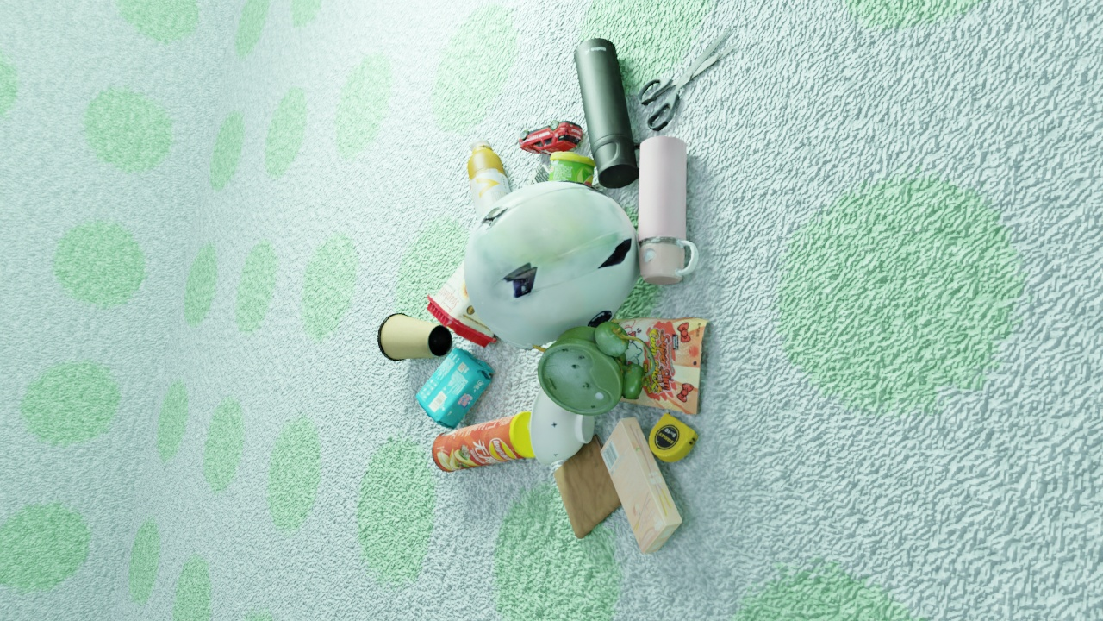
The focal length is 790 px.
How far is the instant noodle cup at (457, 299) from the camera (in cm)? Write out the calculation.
Opposite edges: (459, 265), (493, 342)
Actual size parallel to the image plane: about 14.4 cm
Size in the image = sqrt((493 - 459)^2 + (342 - 265)^2) = 84 px
Depth = focal length * actual size / size in the image = 790 * 14.4 / 84 = 135.4 cm
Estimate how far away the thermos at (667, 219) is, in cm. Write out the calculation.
Opposite edges: (662, 136), (670, 284)
Actual size parallel to the image plane: about 20.3 cm
Size in the image = sqrt((670 - 662)^2 + (284 - 136)^2) = 148 px
Depth = focal length * actual size / size in the image = 790 * 20.3 / 148 = 108.4 cm
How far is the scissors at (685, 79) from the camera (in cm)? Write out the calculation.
Opposite edges: (731, 29), (647, 125)
Actual size parallel to the image plane: about 18.4 cm
Size in the image = sqrt((731 - 647)^2 + (125 - 29)^2) = 128 px
Depth = focal length * actual size / size in the image = 790 * 18.4 / 128 = 113.6 cm
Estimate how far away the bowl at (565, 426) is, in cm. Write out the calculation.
Opposite edges: (541, 391), (541, 463)
Actual size parallel to the image plane: about 10.4 cm
Size in the image = 463 - 391 = 72 px
Depth = focal length * actual size / size in the image = 790 * 10.4 / 72 = 114.1 cm
